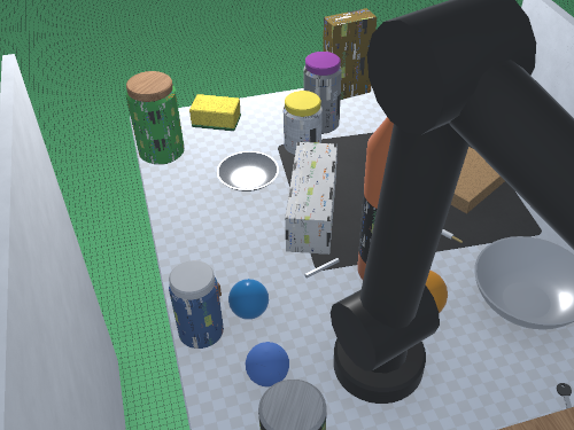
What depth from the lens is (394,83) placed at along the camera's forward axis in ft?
1.72

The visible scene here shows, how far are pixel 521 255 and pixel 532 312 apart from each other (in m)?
0.09

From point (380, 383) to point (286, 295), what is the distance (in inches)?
8.45

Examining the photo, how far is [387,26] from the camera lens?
1.660 feet

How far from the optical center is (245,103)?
1343 mm

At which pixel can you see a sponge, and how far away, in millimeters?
[215, 112], 1251 millimeters

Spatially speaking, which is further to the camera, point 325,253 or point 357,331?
point 325,253

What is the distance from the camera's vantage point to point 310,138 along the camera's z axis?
1180 millimetres

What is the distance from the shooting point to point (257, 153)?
1187 millimetres

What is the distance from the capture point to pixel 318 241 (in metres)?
1.01

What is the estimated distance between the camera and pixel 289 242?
1.02 metres

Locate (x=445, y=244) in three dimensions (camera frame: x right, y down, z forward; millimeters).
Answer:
(253, 47, 1039)

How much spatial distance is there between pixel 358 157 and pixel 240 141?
0.23m

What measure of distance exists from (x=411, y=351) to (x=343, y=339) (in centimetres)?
10.1

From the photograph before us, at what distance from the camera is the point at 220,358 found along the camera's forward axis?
0.89 meters

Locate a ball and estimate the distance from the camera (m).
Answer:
(248, 298), 0.902 m

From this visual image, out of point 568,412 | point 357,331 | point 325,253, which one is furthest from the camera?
point 325,253

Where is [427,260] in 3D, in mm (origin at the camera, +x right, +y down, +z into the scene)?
(146, 48, 679)

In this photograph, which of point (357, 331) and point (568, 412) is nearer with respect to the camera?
point (568, 412)

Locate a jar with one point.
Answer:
(195, 304)
